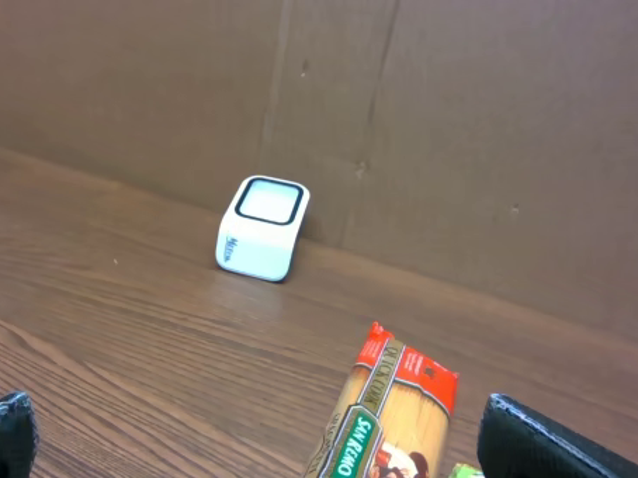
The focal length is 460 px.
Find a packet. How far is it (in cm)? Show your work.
Pixel: (377, 456)
Endpoints: (333, 413), (438, 463)
Size in pixels = √((438 − 333)² + (463 − 413)²) = 116 px
Actual size ≈ 7.2 cm
Depth = focal length × actual size ÷ size in pixels = 460 × 7.2 ÷ 116 = 28.6 cm
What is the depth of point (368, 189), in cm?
59.5
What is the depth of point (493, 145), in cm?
51.6
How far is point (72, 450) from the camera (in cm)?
29.4
